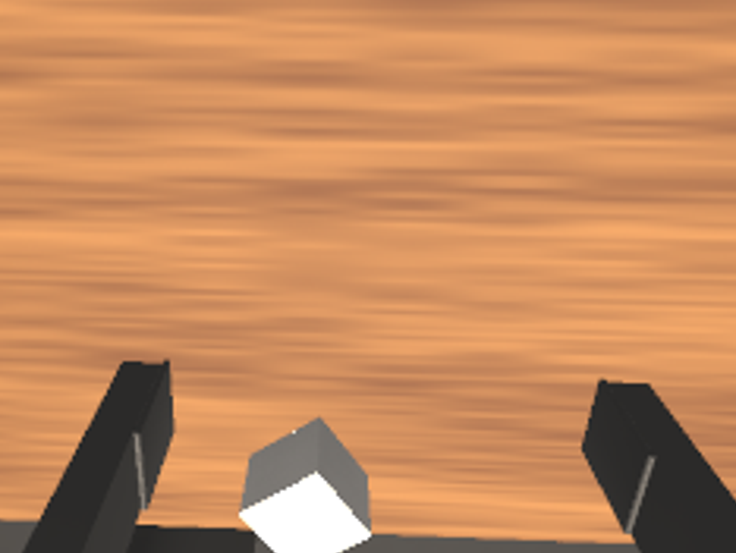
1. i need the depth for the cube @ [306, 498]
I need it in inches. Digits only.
6.8
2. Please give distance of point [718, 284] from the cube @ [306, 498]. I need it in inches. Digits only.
4.5
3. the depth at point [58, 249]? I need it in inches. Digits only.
6.7
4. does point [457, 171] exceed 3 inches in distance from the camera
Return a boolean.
True
